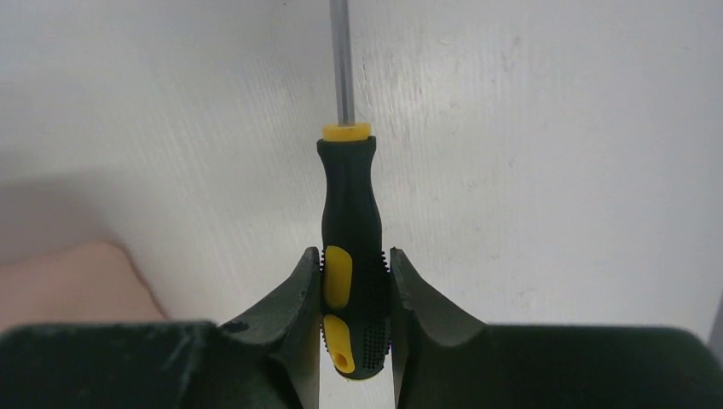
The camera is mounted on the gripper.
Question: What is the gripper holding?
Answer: A screwdriver, by its handle

Question: Looking at this photo, is the screwdriver near (x=349, y=213) or the spot at pixel (x=238, y=213) farther from where the picture was taken?
Answer: It would be the spot at pixel (x=238, y=213).

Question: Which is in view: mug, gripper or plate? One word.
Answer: Gripper

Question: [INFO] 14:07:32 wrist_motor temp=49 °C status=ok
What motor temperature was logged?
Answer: 49 °C

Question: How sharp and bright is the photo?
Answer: The photo is slightly soft, with dim, muted lighting.

